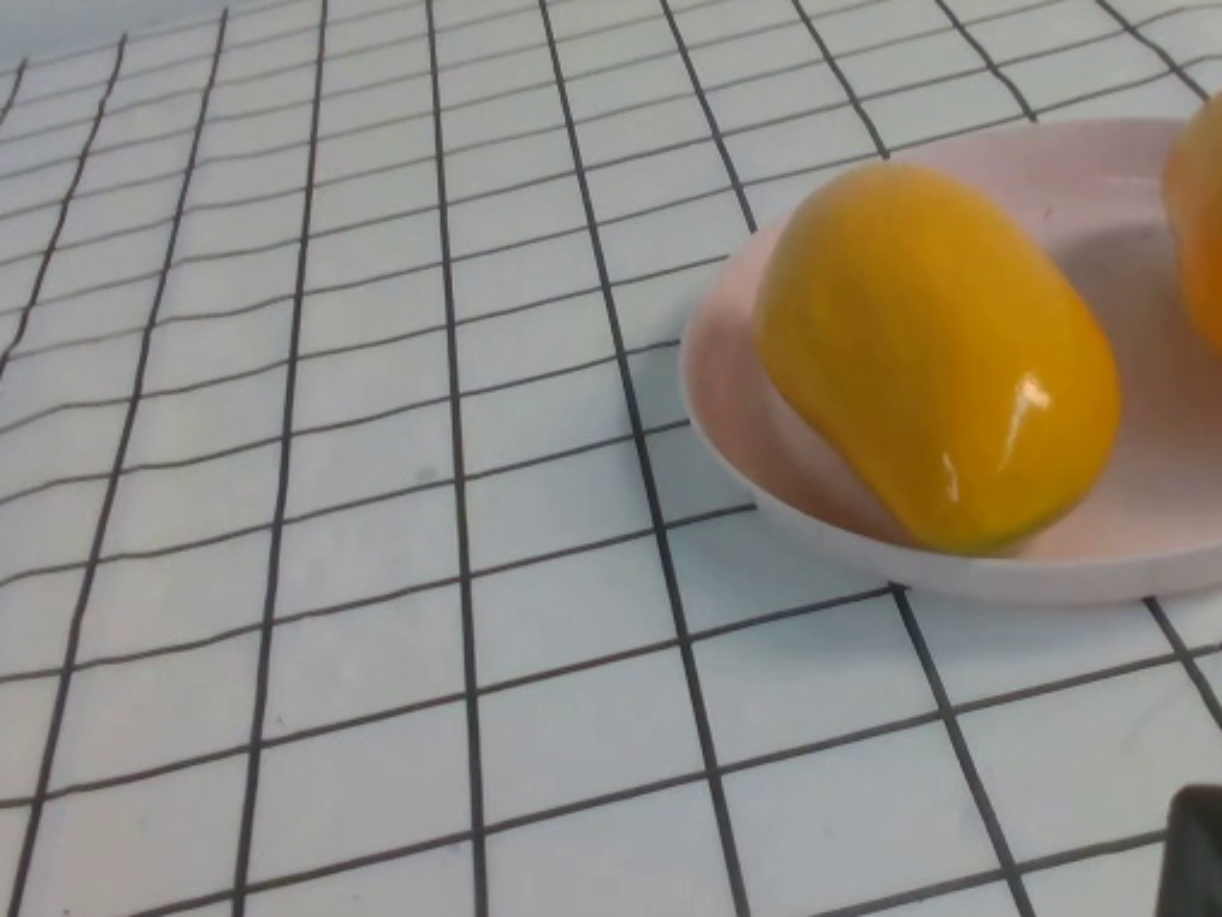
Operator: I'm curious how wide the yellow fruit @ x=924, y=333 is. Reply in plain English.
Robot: Maybe 6.1 centimetres.
